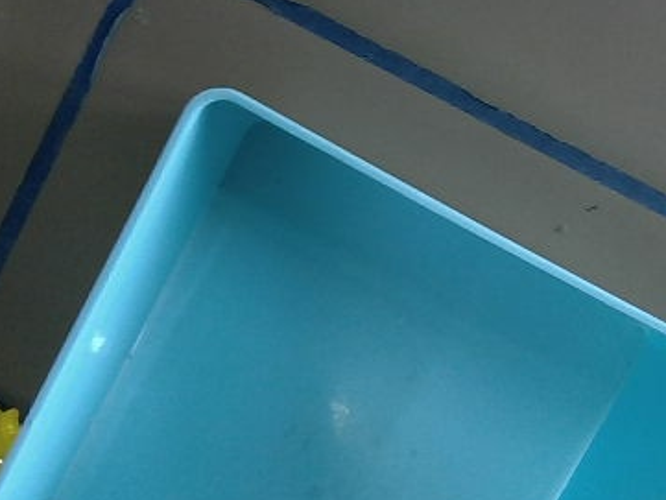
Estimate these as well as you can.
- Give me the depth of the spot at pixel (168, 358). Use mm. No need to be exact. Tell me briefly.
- Depth: 431 mm.
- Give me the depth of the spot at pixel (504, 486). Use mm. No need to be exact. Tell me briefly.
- Around 436 mm.
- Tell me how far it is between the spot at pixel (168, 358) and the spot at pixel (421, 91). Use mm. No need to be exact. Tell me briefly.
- roughly 180 mm
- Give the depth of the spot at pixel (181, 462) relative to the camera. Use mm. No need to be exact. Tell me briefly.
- Depth: 440 mm.
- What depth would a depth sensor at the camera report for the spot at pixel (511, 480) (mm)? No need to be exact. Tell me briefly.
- The camera is 436 mm from the spot at pixel (511, 480).
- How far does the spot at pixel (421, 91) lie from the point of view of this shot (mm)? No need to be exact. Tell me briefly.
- Close to 407 mm.
